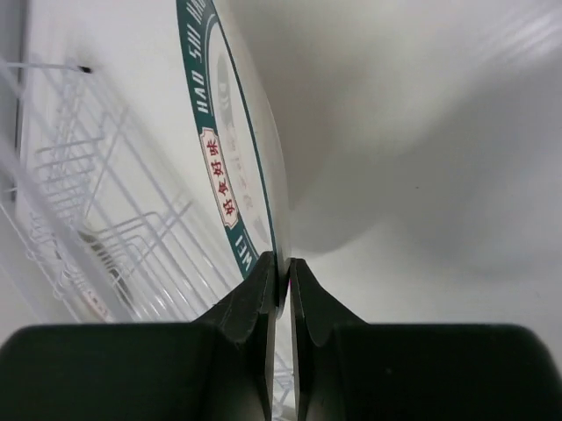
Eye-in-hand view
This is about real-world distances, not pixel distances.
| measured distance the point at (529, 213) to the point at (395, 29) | 106 millimetres |
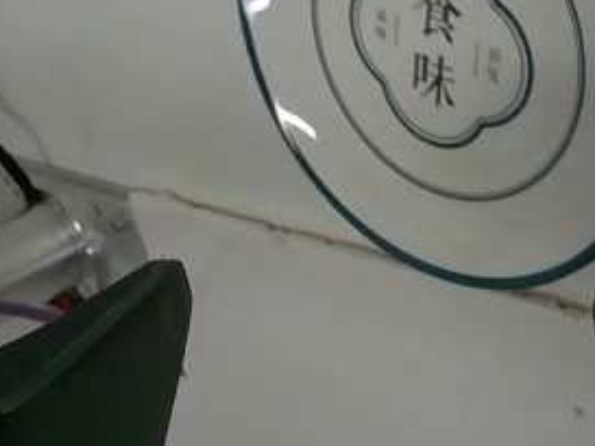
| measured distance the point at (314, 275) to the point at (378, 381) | 57 millimetres |
